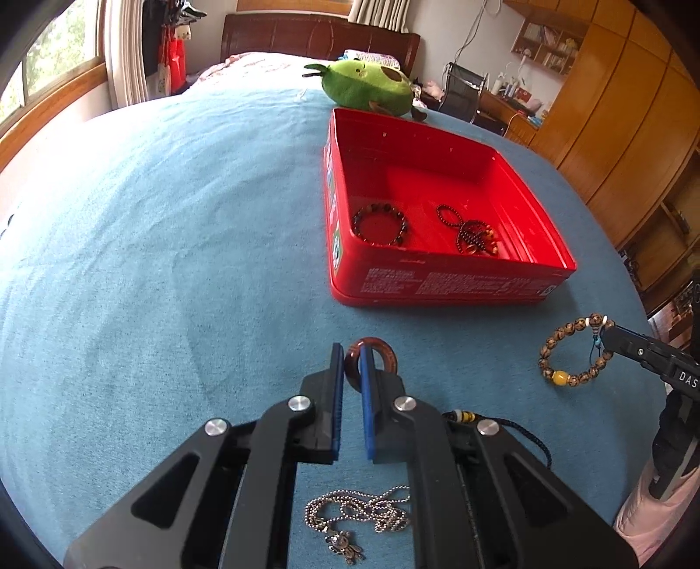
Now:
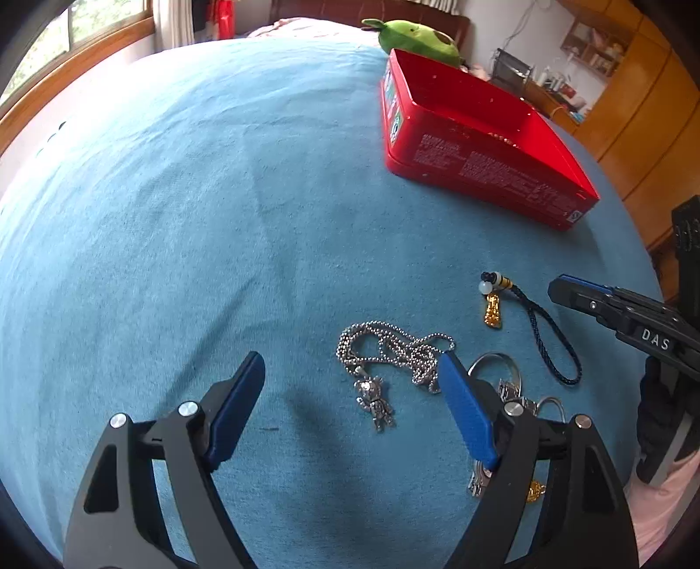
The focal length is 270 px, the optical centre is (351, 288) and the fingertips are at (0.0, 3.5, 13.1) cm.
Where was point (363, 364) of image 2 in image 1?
[329, 524]
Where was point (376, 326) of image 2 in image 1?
[335, 495]
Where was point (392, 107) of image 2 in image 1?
[333, 210]
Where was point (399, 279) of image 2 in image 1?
[354, 445]
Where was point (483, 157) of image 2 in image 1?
[443, 275]
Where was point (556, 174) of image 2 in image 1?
[528, 265]
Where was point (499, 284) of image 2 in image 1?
[460, 421]
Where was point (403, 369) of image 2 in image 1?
[366, 521]
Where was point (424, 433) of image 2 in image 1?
[392, 558]
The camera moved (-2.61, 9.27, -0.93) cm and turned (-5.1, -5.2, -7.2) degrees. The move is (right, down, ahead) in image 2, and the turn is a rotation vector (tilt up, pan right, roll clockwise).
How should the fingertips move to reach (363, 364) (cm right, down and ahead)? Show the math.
Same point in image 1: (329, 524)
Lens distortion: too large to triangulate
Depth ~ 14.3 cm
Right of the camera = (x - centre x) * depth / focal length = (363 - 351) * 14.3 / 270 = 0.6 cm
Down from the camera = (y - centre y) * depth / focal length = (364 - 288) * 14.3 / 270 = 4.0 cm
Offset = (right, down, depth) - fingertips = (0.6, 4.0, 14.3) - (0.0, 3.5, 13.1) = (0.6, 0.5, 1.2) cm
If I closed now, would that point be between the fingertips? maybe
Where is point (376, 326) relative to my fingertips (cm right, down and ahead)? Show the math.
Same point in image 1: (335, 495)
Lens distortion: too large to triangulate
Depth ~ 15.3 cm
Right of the camera = (x - centre x) * depth / focal length = (376 - 351) * 15.3 / 270 = 1.4 cm
Down from the camera = (y - centre y) * depth / focal length = (326 - 288) * 15.3 / 270 = 2.2 cm
Offset = (right, down, depth) - fingertips = (1.4, 2.2, 15.3) - (0.0, 3.5, 13.1) = (1.4, -1.3, 2.2) cm
If I closed now, would that point be between the fingertips? no
